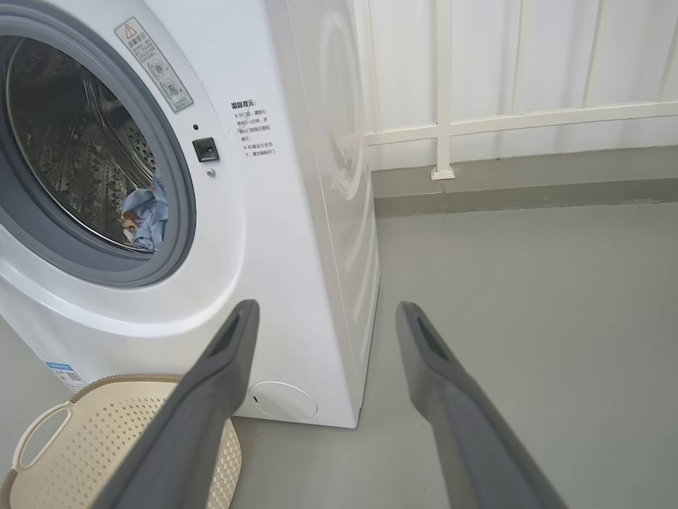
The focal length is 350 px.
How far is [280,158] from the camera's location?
0.299 metres

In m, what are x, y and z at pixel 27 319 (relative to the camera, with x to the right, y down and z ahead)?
(-0.501, 0.104, 0.514)

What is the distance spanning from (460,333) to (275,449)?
39.5 centimetres

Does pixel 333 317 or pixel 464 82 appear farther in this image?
pixel 464 82

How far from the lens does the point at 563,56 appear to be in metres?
0.937

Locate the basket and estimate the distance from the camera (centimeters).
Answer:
(99,438), 52.6 centimeters

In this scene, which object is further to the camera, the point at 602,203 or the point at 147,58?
the point at 602,203

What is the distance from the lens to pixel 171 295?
1.468 ft

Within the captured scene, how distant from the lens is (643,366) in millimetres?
567

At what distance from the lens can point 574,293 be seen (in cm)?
73.1

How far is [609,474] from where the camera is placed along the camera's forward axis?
44.2 cm

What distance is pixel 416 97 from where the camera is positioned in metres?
1.026

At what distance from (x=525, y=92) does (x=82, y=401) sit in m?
1.256

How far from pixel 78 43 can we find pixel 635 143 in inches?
54.40

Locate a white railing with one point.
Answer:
[502,124]

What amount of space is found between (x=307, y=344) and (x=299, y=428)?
20.9 centimetres

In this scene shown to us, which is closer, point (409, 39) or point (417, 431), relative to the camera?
point (417, 431)

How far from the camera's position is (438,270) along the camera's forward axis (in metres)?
0.866

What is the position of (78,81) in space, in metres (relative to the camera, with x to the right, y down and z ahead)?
(-0.451, -0.299, 0.557)
